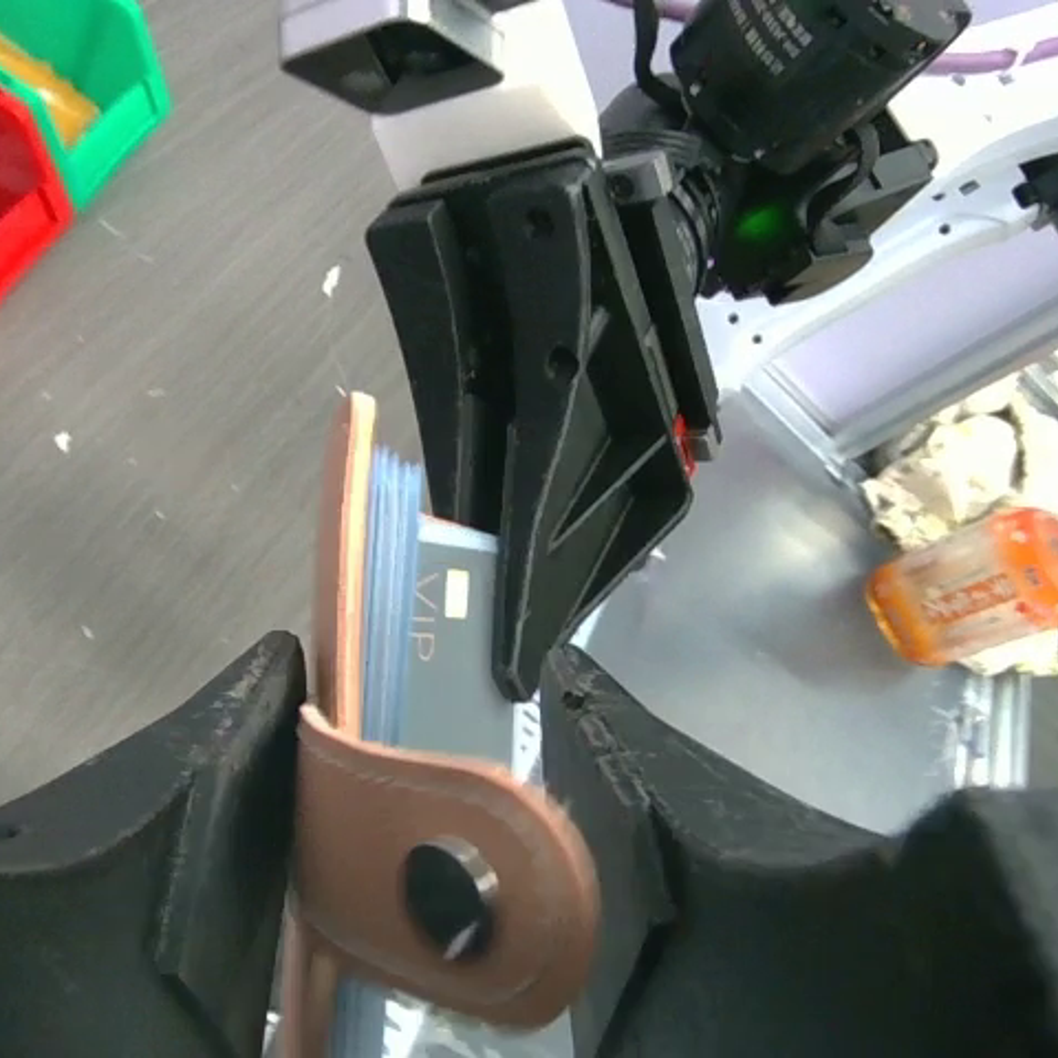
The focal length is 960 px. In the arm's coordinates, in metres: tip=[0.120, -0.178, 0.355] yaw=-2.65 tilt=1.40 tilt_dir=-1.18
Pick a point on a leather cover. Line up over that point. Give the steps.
Leather cover: at (384, 799)
Where the gripper would land: (20, 904)
Error right in the picture ≈ -0.018 m (measured parallel to the ground, though from here the point appears right of the landing spot)
Error up in the picture ≈ -0.030 m (measured parallel to the ground, though from here the point appears above the landing spot)
Picture right, in the arm's axes = (cos(yaw), sin(yaw)) = (cos(-2.65), sin(-2.65)) = (-0.882, -0.472)
Picture up, in the arm's axes = (-sin(yaw), cos(yaw)) = (0.472, -0.882)
Move = error right * picture right + error up * picture up = -0.018 * (-0.882, -0.472) + (-0.030) * (0.472, -0.882) = (0.002, 0.035) m
Target = tip + move = (0.120, -0.178) + (0.002, 0.035) = (0.122, -0.143) m
Length of the move = sqrt(0.002^2 + 0.035^2) = 0.035 m
Already lined up (within 0.02 m)? 0.035 >= 0.02, so no
